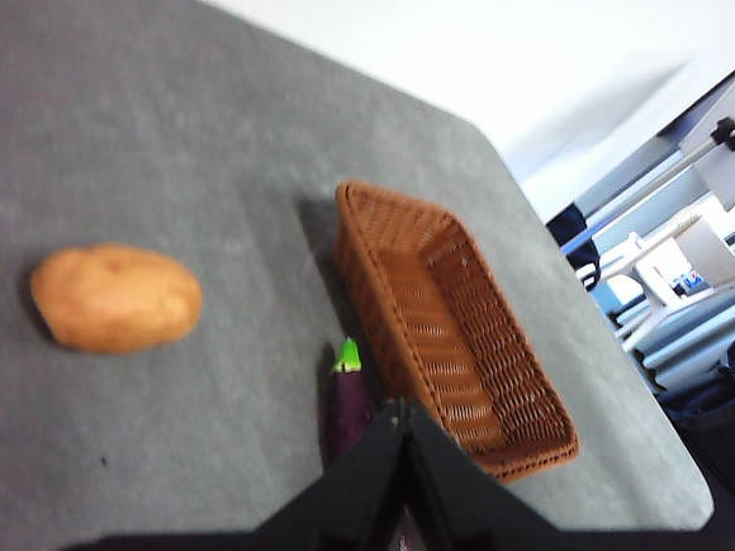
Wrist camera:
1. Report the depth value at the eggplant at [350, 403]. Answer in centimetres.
It's about 41.2 cm away.
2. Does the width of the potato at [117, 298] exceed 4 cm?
Yes
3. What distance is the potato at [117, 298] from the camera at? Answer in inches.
Close to 12.0 in.
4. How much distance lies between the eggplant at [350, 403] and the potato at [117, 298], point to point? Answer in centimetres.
I get 17.3 cm.
